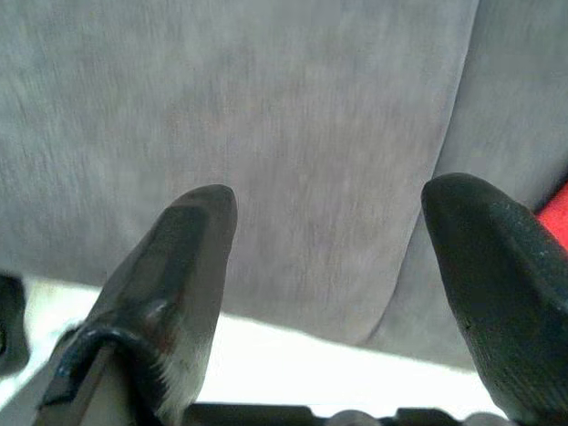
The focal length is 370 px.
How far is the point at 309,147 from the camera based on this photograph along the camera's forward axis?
0.228 metres

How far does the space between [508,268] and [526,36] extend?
271 mm

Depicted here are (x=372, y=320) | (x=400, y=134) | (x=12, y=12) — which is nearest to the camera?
(x=12, y=12)

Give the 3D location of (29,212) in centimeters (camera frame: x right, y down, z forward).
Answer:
(-15.2, -0.1, 21.8)

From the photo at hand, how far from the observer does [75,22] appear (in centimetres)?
19.3

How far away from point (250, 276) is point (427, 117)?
0.163 metres

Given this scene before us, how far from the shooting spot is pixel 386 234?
0.258 meters

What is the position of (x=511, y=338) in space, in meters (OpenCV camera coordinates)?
(0.040, 0.022, 0.065)

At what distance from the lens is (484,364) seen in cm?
7.2

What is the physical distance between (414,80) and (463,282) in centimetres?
19.8

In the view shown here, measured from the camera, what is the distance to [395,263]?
0.881ft

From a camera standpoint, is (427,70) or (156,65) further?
(427,70)

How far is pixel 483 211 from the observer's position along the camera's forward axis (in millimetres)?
75

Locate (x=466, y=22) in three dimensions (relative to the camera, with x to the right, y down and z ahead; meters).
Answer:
(0.128, -0.133, 0.256)

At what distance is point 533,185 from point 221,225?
0.850 feet

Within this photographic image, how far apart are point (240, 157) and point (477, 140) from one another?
0.549 feet

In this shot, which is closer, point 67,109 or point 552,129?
point 67,109

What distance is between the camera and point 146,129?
0.681 feet

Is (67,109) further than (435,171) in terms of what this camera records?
No

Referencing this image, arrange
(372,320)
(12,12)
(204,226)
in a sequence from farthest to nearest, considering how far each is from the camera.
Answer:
(372,320)
(12,12)
(204,226)

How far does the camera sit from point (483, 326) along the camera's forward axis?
0.236 feet

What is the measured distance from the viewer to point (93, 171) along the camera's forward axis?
210 mm
